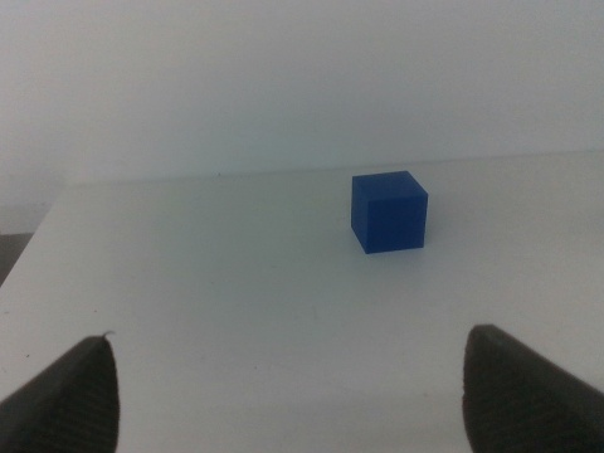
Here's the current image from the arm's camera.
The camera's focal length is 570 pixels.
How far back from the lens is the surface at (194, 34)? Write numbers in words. fifty-five centimetres
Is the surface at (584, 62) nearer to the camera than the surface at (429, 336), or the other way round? the surface at (429, 336)
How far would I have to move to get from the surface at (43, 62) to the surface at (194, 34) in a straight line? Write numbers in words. fifteen centimetres
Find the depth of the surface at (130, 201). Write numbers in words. fifty-seven centimetres
